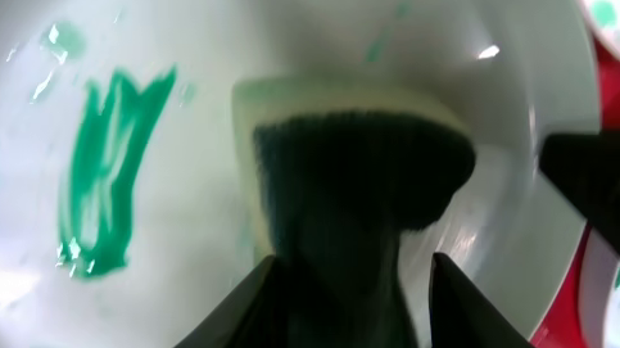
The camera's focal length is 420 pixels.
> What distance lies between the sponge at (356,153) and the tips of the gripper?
29 mm
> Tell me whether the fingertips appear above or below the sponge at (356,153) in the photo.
below
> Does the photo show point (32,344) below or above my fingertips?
below
